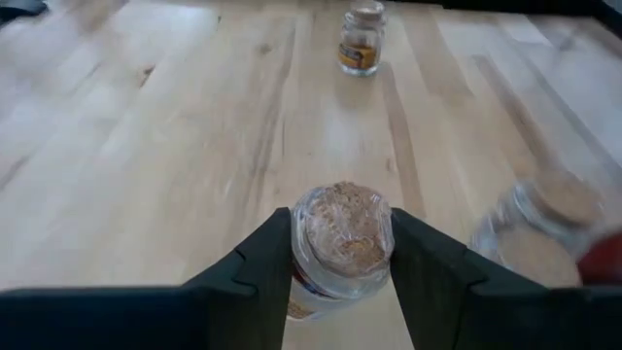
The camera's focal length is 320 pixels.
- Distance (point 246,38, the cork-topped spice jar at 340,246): 318 mm.
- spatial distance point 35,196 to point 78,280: 75 mm.
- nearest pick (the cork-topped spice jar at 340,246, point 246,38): The cork-topped spice jar at 340,246.
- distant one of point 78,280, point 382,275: Point 78,280.
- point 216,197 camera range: 207 mm.
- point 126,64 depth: 305 mm.
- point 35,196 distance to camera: 201 mm.
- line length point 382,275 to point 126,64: 322 mm.
